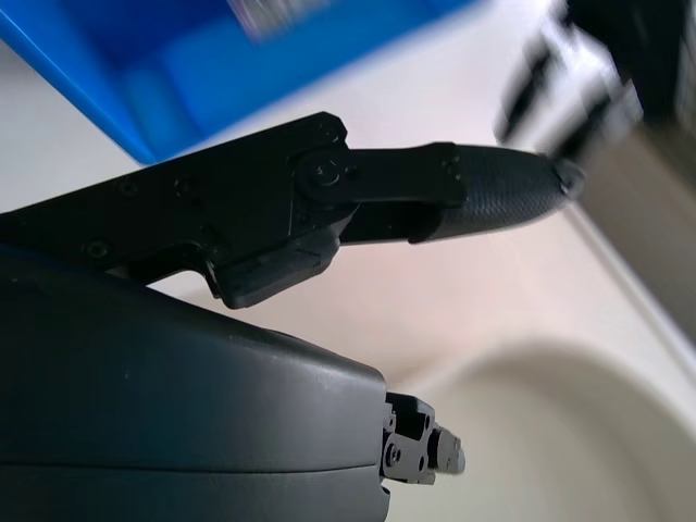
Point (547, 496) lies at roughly 0.74 m from the camera.
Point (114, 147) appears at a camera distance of 0.29 m.
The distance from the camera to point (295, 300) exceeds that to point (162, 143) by 0.46 m.
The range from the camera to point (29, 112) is 0.25 m.
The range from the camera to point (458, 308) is 0.80 m.
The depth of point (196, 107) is 0.24 m.
